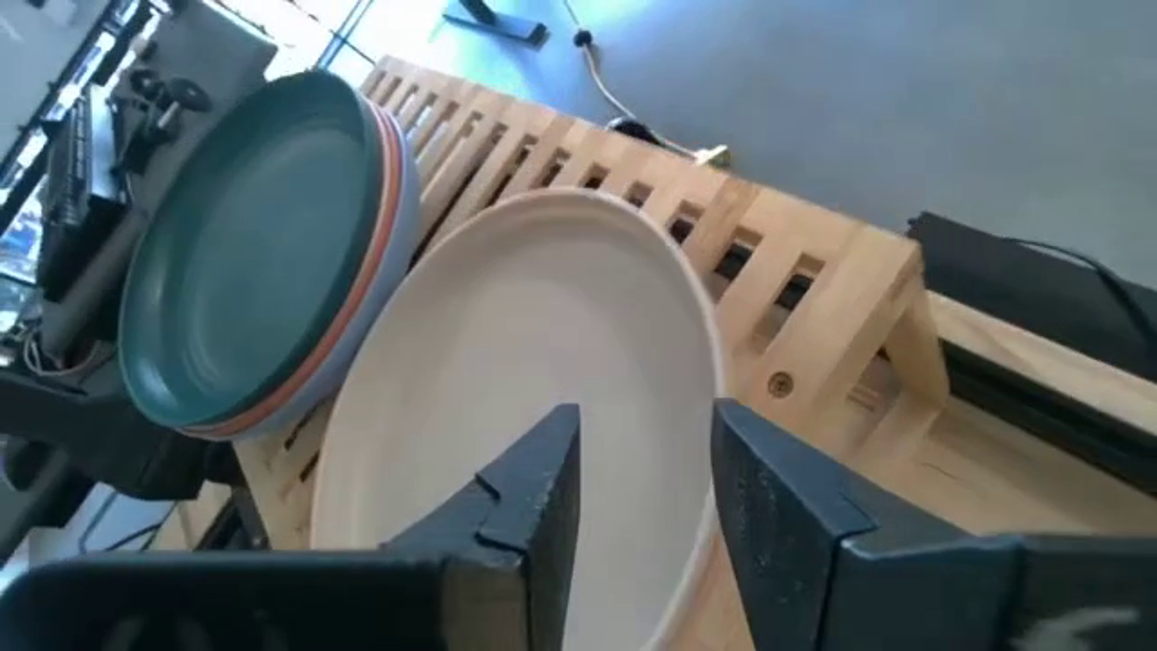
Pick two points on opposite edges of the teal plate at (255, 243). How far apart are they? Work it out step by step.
Actual size ≈ 19.2 cm
Edges: (152, 418), (351, 87)
Apparent size = √((351 - 152)² + (418 - 87)²) = 386 px
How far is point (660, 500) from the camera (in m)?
0.18
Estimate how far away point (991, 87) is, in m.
1.23
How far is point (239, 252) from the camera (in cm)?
33.2
